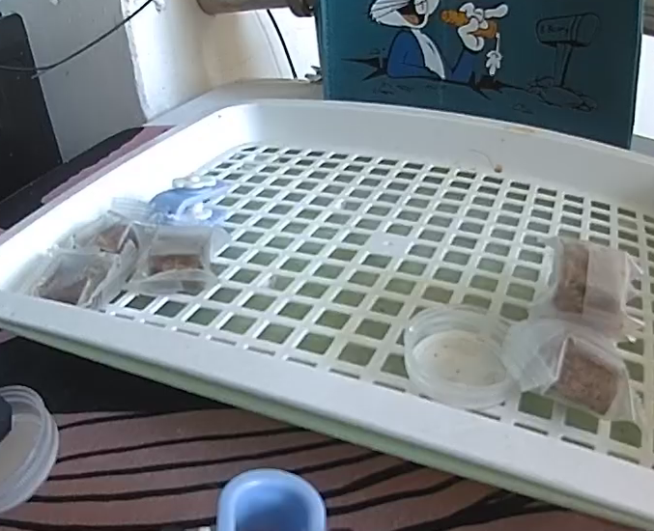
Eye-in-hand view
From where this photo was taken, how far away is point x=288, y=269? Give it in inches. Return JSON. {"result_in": 9.9}
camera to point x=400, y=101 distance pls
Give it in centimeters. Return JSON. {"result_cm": 48.2}
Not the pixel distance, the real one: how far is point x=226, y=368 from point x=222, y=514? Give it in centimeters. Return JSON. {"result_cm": 5.6}
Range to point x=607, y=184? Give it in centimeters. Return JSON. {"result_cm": 31.4}
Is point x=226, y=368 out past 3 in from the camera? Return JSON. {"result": true}
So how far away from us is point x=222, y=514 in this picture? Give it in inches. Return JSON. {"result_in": 4.2}
